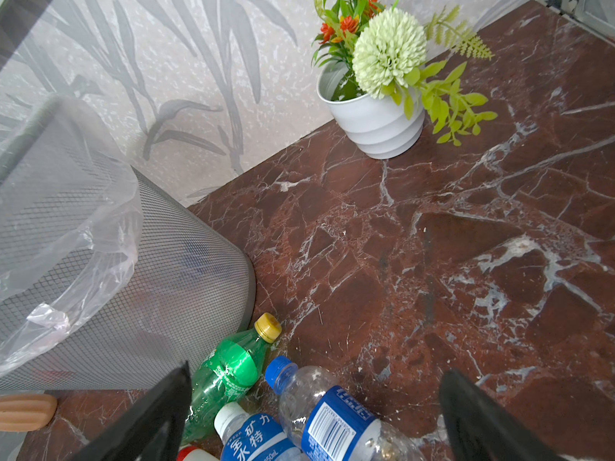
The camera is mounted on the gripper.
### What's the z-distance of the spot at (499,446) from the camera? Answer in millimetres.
Depth: 63 mm.

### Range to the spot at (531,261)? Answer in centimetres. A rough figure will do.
About 23 cm from the camera.

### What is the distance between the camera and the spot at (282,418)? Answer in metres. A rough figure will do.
Around 0.23 m.

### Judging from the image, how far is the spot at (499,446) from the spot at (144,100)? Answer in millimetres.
Looks like 598 mm.

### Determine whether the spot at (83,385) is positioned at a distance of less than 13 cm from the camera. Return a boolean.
False

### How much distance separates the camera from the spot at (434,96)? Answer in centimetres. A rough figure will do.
Close to 23 cm.

